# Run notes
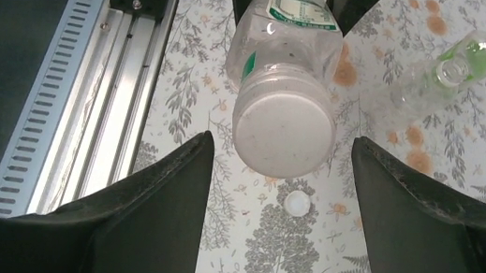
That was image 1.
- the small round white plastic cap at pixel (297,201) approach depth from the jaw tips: 4.5 inches
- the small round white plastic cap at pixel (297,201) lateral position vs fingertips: 0.6 inches to the right
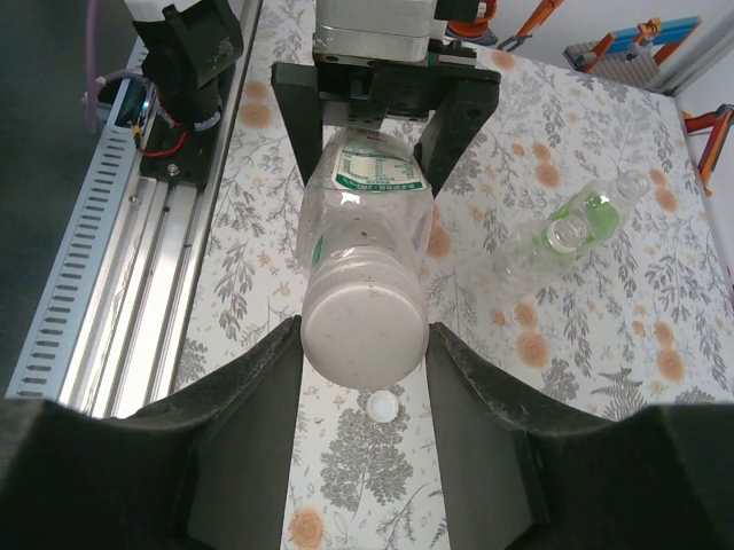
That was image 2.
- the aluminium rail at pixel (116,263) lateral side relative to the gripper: Left
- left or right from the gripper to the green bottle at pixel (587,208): Right
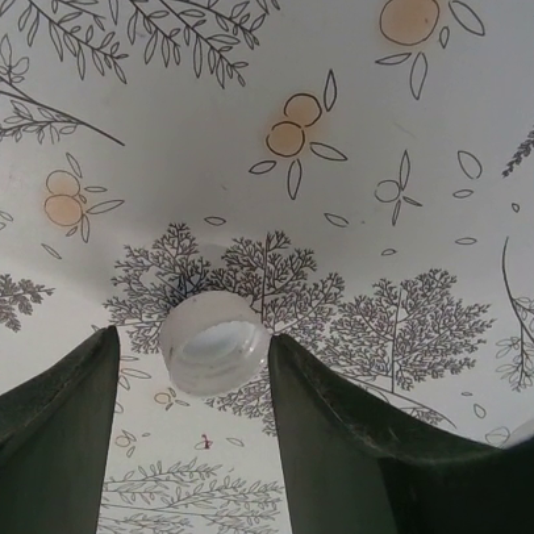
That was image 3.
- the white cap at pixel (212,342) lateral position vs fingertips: 0.2 inches to the right
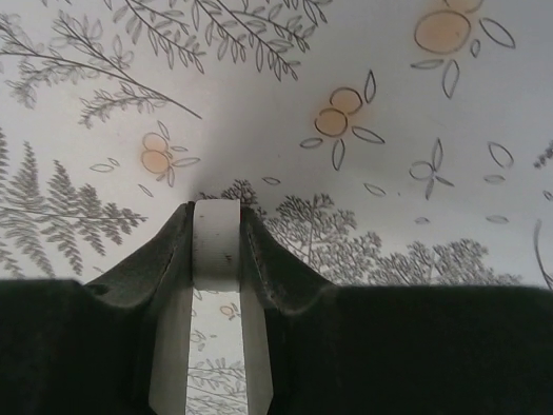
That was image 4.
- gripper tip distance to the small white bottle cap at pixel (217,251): 0.7 inches
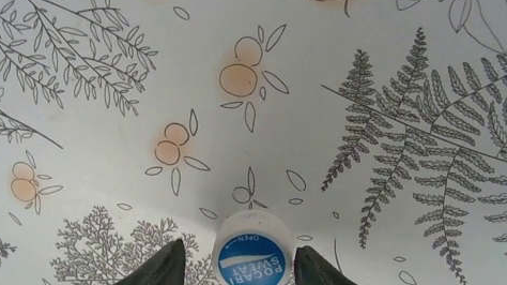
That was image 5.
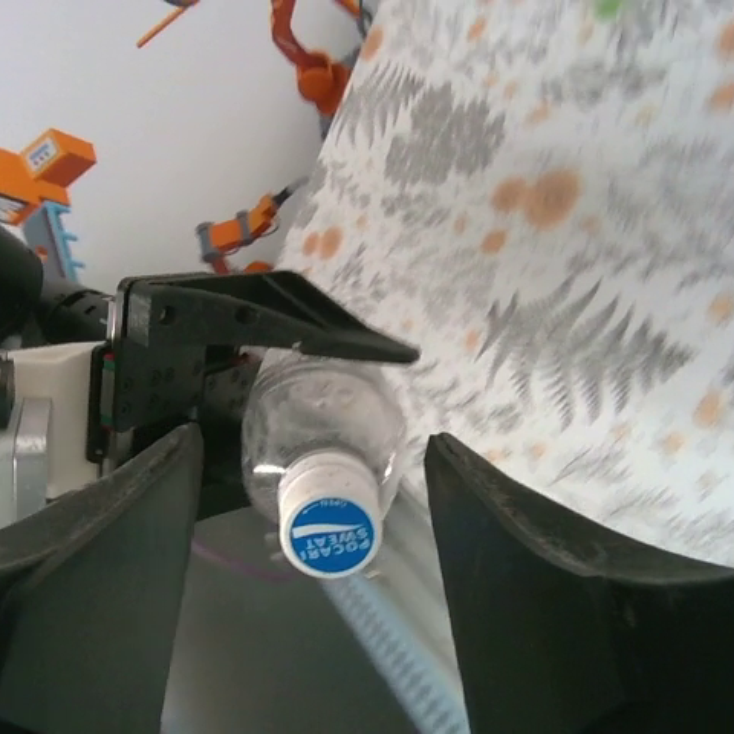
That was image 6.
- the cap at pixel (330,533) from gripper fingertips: 1.4 inches
